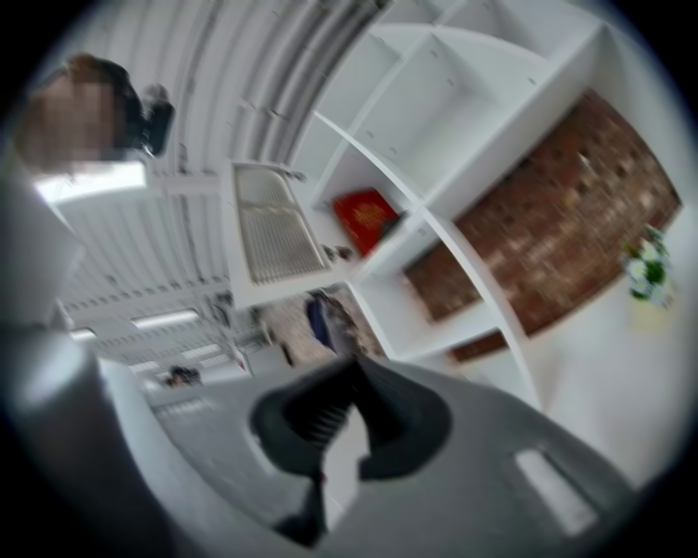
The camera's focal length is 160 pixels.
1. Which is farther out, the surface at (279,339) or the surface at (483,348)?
The surface at (279,339)
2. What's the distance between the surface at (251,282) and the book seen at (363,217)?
403 millimetres
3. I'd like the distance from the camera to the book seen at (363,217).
548 millimetres
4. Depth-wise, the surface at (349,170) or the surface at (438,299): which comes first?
The surface at (349,170)
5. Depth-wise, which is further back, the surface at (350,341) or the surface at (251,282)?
The surface at (350,341)
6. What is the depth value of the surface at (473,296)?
512 millimetres
